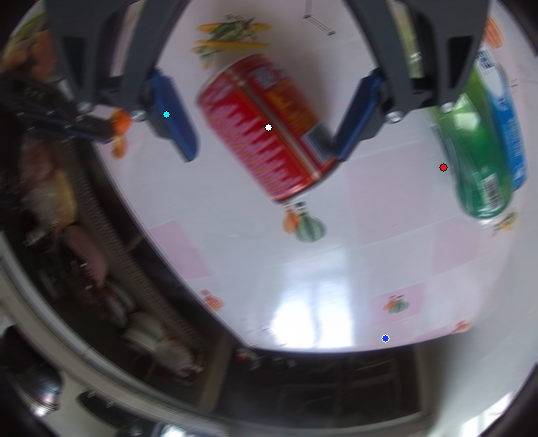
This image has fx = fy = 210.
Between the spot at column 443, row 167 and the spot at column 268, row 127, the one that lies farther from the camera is the spot at column 443, row 167.
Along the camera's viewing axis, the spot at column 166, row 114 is 7 cm out.
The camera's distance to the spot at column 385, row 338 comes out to 30 cm.
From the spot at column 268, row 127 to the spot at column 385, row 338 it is 42 cm.
